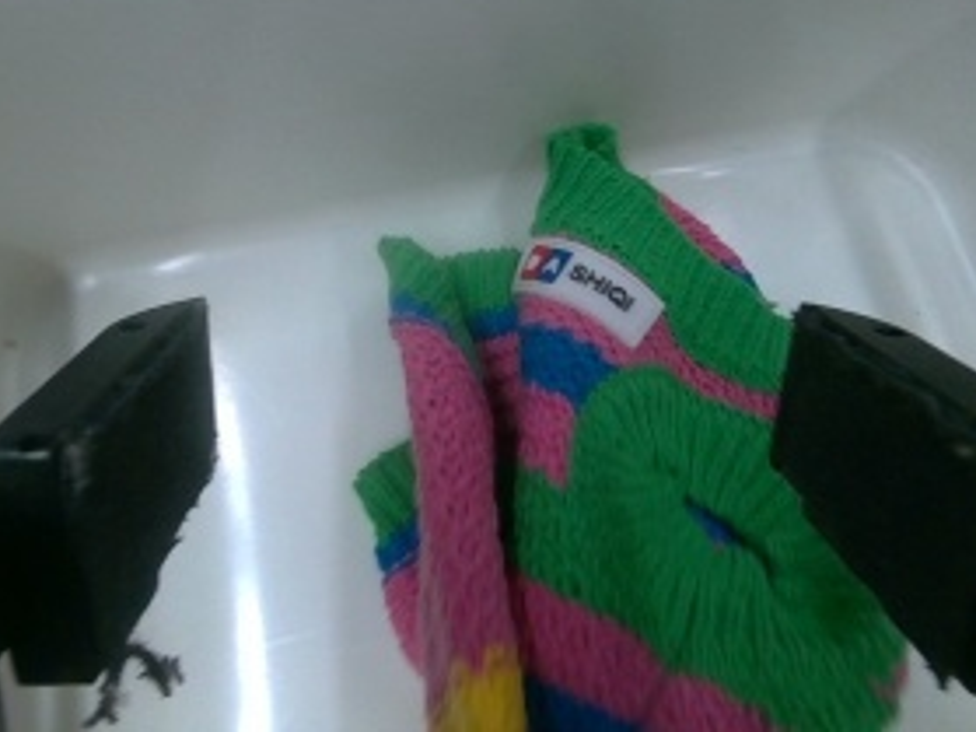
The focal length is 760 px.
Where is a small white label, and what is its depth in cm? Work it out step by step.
Position in the image: (571, 274)
Edge pixels: (527, 256), (652, 318)
Apparent size = √((652 - 527)² + (318 - 256)²) = 140 px
Physical size ≈ 2.9 cm
Depth = focal length · physical size / apparent size = 760 · 2.9 / 140 = 15.7 cm
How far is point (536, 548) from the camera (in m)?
0.13
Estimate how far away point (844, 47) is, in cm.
17.8
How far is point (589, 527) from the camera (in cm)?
13.6
